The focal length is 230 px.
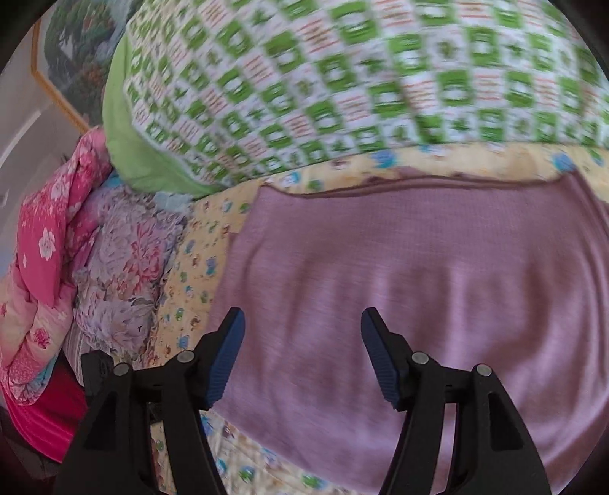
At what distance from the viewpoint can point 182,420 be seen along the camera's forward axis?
45 millimetres

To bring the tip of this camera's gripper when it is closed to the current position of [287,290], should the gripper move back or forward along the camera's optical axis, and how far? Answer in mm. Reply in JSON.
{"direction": "forward", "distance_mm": 92}

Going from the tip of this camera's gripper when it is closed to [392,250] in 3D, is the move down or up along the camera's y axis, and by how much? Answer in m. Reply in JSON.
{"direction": "up", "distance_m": 0.038}

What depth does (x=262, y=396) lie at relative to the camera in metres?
0.184

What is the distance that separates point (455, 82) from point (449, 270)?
0.621 ft

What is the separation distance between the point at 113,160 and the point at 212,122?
0.358 meters

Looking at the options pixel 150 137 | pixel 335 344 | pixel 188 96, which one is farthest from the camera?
pixel 150 137

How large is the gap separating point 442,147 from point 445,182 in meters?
0.069

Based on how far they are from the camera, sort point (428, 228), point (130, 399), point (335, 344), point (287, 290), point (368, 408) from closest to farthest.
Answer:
point (130, 399) → point (368, 408) → point (335, 344) → point (428, 228) → point (287, 290)

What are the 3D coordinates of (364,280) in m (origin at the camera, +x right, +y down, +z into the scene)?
(0.054, 0.024, 0.195)

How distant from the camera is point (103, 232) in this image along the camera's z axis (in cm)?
45.6

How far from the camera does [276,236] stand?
0.936 feet

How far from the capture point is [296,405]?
0.496 ft

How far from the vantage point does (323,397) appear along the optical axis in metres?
0.141

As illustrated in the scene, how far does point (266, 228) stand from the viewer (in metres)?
0.298

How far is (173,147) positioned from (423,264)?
1.402 feet

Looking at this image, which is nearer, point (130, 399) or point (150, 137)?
point (130, 399)

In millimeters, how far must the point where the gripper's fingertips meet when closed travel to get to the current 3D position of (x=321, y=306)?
69

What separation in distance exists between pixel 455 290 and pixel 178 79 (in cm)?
39.8

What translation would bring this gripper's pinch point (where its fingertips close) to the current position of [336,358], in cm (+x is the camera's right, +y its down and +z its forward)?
(2.3, 3.9, 2.4)

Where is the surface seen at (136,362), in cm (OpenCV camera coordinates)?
(-38.8, 25.9, 40.5)

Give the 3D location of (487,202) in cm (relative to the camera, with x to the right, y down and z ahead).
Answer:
(16.4, -4.3, 15.7)

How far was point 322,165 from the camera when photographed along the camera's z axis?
0.310 metres

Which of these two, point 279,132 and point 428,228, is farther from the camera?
point 279,132

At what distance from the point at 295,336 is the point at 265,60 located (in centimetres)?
28.3

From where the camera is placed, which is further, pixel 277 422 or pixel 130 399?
pixel 277 422

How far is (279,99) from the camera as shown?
243mm
